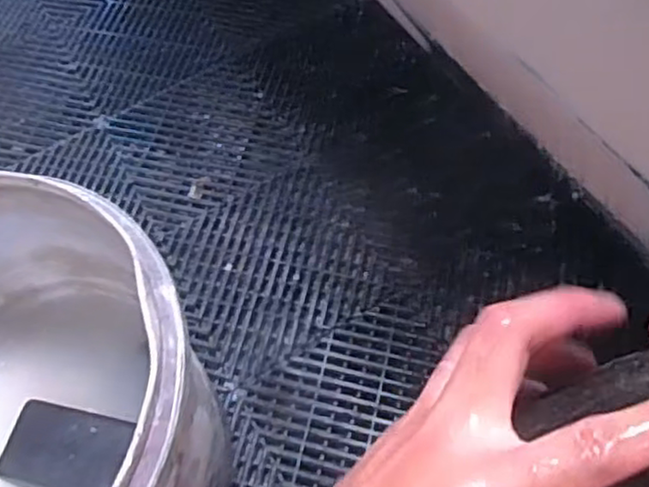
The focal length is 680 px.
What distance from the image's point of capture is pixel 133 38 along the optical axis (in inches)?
37.00

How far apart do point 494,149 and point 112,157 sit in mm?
477

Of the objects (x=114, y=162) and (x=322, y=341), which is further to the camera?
(x=114, y=162)

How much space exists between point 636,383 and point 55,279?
50.1cm

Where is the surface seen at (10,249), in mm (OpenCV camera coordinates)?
(-259, 2, 561)

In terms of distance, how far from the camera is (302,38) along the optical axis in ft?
2.984

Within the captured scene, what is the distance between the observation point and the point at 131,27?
3.113 ft

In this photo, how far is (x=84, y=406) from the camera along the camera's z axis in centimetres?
60.0

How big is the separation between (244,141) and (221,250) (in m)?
0.153

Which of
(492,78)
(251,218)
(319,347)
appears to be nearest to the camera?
(492,78)

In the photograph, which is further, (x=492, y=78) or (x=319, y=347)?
(x=319, y=347)

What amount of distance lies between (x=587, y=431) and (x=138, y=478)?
260mm

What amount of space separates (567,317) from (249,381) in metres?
0.507

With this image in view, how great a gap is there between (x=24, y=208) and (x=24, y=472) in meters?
0.205

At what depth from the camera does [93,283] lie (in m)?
0.626

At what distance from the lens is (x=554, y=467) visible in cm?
22.7

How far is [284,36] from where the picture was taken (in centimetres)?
91.3

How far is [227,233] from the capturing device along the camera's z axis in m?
0.804

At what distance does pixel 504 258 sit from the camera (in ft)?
2.515

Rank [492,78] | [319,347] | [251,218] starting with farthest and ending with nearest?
[251,218] → [319,347] → [492,78]

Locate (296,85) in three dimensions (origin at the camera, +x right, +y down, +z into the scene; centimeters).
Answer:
(-3.8, -21.2, 88.0)

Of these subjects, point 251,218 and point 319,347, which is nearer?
point 319,347

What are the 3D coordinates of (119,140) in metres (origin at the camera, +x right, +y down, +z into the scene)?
(-0.268, -0.138, 0.870)
